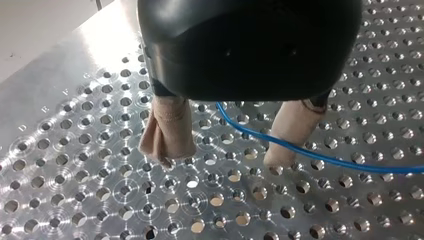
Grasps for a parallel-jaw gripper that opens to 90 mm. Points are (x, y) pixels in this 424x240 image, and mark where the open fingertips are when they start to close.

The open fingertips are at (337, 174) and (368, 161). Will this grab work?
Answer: No

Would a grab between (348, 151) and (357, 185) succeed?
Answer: Yes

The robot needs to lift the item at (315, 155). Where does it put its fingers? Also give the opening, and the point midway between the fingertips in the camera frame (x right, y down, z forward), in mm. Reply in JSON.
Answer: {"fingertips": [[264, 170], [394, 152]], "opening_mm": 81, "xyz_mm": [69, 19, 183]}

